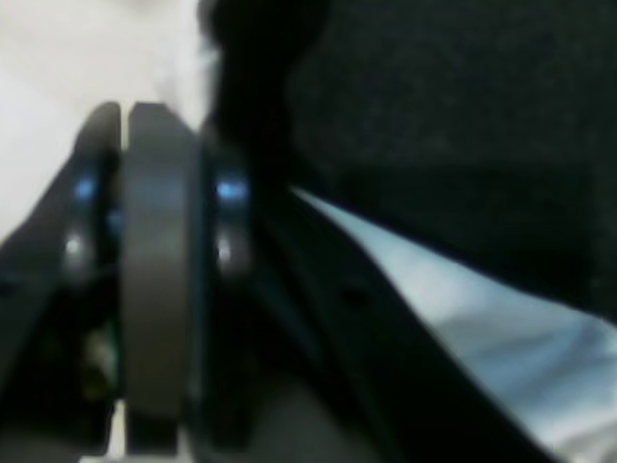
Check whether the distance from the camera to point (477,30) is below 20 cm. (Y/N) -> Y.
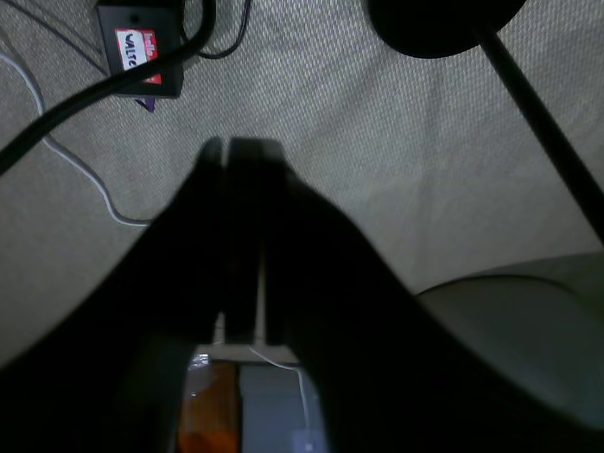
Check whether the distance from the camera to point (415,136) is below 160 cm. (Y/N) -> Y.
